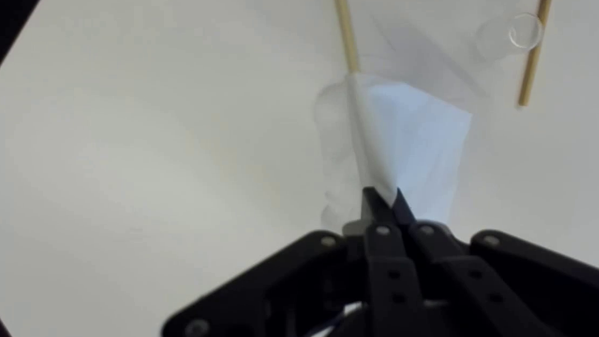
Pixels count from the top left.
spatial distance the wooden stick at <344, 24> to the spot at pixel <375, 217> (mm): 152
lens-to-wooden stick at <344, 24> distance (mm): 247
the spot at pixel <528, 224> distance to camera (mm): 275
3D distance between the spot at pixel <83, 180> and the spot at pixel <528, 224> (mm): 311
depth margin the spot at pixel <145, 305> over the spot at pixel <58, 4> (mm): 44
